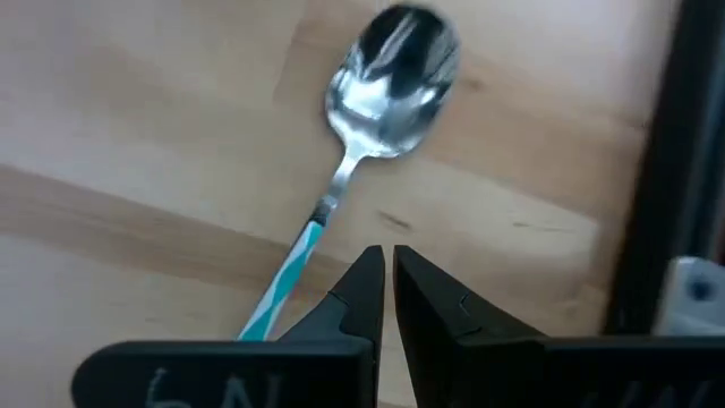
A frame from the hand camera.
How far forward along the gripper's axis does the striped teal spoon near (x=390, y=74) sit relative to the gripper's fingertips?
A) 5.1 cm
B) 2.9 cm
B

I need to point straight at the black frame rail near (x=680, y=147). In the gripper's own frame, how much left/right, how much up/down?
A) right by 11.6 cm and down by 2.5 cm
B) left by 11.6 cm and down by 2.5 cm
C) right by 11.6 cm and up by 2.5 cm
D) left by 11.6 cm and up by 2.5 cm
C

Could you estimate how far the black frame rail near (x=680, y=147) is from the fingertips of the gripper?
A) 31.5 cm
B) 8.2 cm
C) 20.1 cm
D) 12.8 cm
D

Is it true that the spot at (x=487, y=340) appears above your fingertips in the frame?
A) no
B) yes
A

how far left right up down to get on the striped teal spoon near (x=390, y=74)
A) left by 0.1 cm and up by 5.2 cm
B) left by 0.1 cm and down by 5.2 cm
A

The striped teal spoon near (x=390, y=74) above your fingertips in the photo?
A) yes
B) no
A

